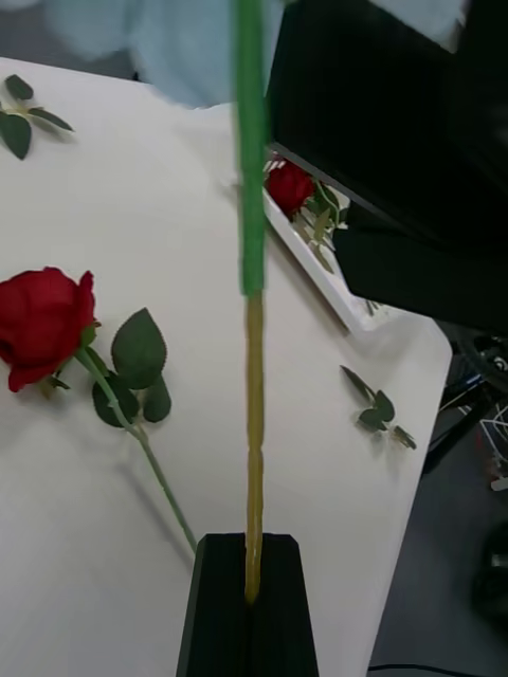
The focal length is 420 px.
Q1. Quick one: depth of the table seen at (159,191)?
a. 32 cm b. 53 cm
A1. b

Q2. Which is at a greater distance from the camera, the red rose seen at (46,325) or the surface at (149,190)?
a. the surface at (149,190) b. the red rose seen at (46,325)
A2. a

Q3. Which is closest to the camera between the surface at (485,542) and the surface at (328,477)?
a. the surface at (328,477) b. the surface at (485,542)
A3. a

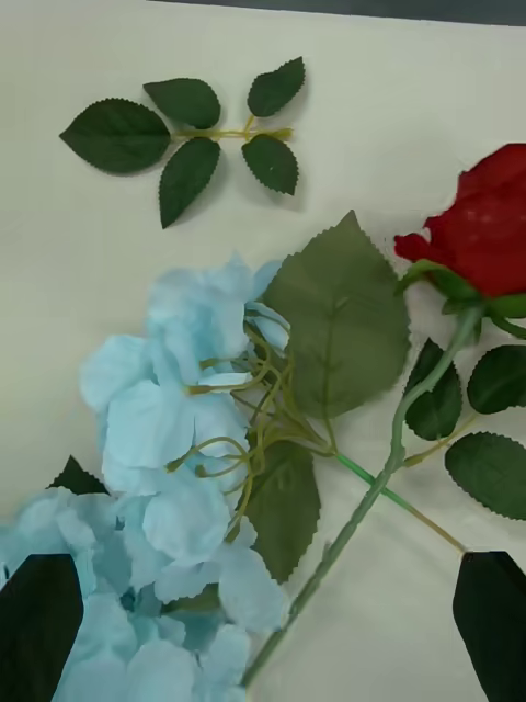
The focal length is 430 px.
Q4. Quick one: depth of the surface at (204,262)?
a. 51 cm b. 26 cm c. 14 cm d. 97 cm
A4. b

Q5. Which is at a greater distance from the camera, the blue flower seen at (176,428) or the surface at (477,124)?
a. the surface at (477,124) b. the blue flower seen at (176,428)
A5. a

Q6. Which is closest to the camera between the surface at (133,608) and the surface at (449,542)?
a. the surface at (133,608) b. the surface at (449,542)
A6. a

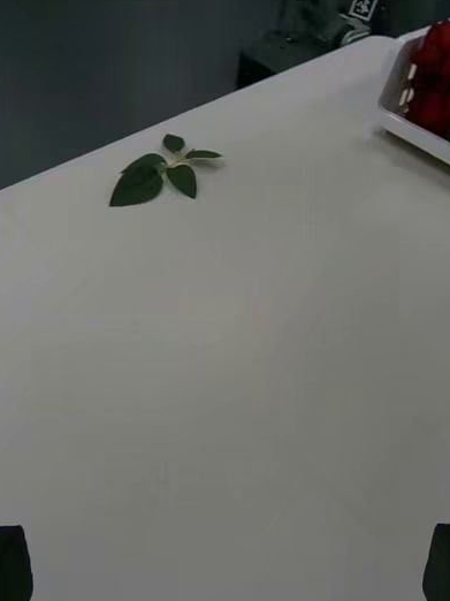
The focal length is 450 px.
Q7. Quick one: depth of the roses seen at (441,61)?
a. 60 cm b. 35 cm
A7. a

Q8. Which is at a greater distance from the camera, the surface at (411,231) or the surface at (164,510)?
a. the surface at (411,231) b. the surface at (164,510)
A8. a

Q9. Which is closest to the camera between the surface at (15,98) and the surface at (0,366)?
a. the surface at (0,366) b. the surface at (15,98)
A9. a

